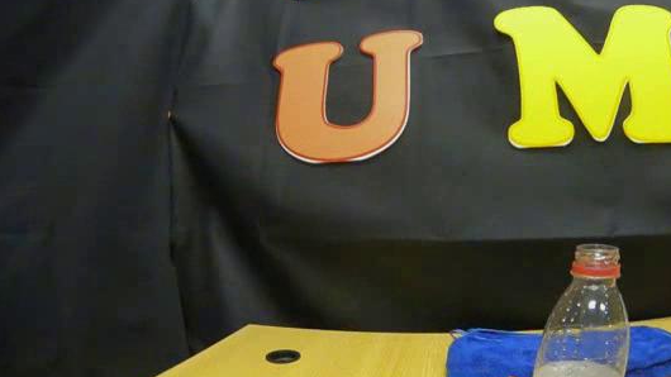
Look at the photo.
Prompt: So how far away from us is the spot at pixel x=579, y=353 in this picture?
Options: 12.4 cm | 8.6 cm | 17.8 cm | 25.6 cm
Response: 17.8 cm

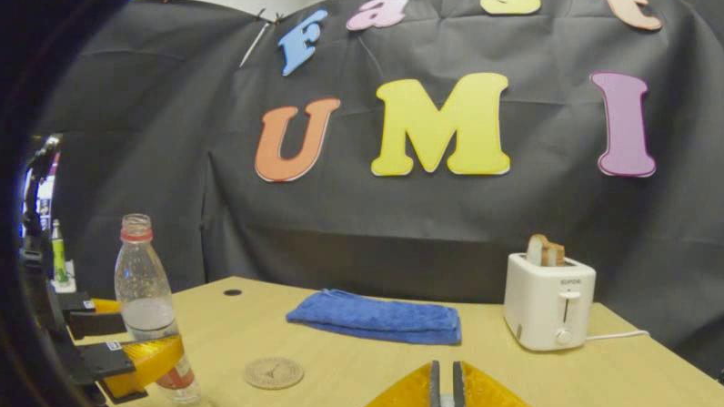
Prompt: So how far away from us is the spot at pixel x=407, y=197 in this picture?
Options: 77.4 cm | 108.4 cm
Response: 77.4 cm

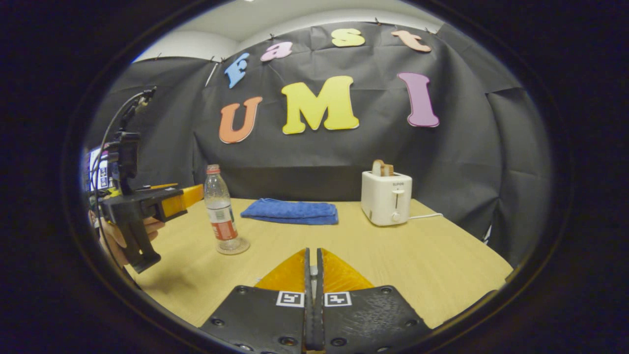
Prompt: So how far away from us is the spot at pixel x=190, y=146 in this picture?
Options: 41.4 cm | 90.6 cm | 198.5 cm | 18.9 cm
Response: 90.6 cm

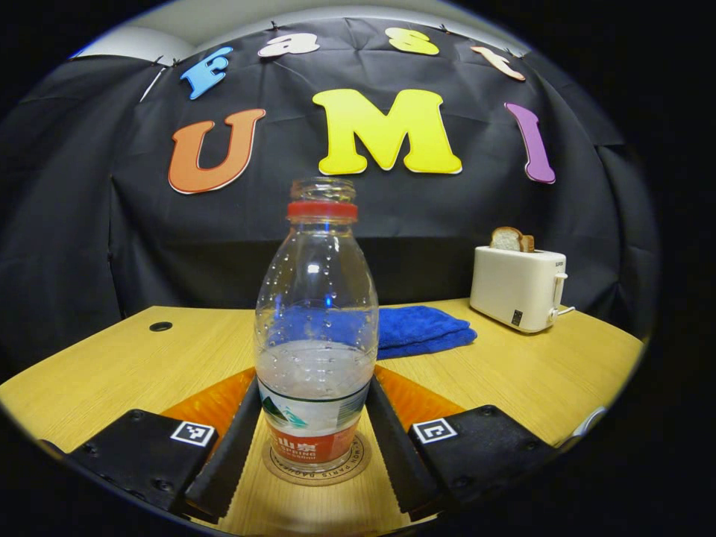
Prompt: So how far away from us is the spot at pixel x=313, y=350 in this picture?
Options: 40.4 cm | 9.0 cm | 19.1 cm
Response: 9.0 cm

